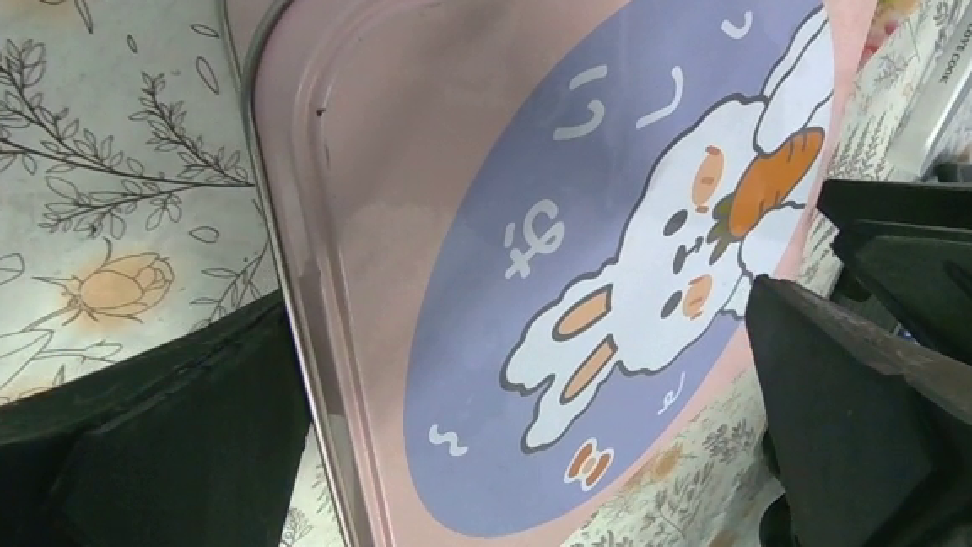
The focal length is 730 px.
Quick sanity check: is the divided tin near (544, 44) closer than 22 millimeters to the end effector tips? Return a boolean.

false

